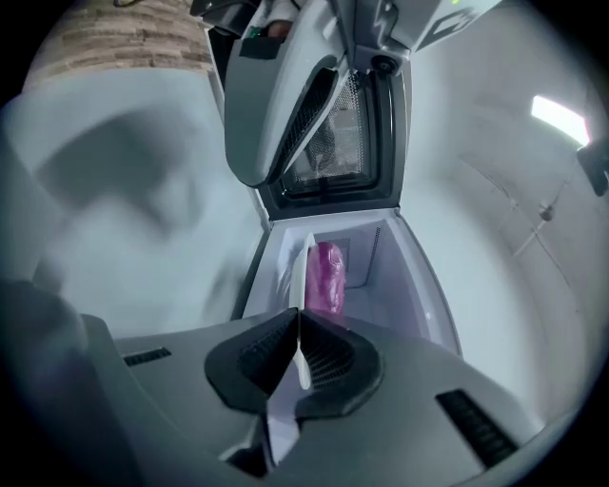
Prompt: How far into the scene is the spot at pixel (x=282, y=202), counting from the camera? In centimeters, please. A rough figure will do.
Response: 25 centimeters or so.

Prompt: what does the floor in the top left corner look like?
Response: brown wood planks

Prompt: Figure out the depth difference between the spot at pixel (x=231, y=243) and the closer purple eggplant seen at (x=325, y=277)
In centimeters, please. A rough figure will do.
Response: Around 4 centimeters, I think.

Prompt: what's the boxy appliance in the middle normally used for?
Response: It's used for heating or cooking food.

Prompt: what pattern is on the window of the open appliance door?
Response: mesh of small holes

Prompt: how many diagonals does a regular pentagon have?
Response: A regular pentagon has five diagonals.

